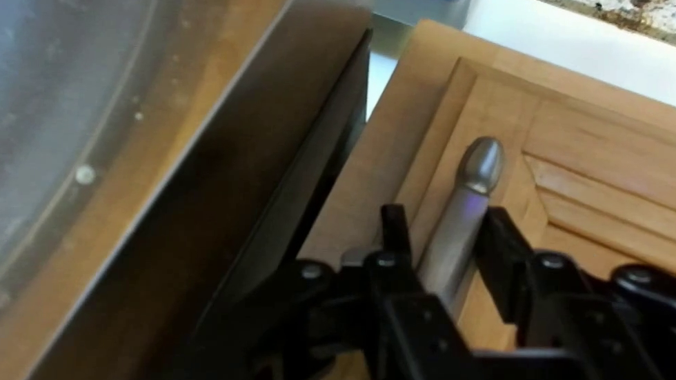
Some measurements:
In camera coordinates, the surface at (52, 371) has a depth of 94 millimeters.
In camera coordinates, the surface at (519, 78) has a depth of 217 millimeters.
In camera coordinates, the surface at (94, 136) has a depth of 109 millimeters.
In camera coordinates, the surface at (103, 310) has a depth of 101 millimeters.
In camera coordinates, the surface at (191, 287) has a depth of 131 millimeters.
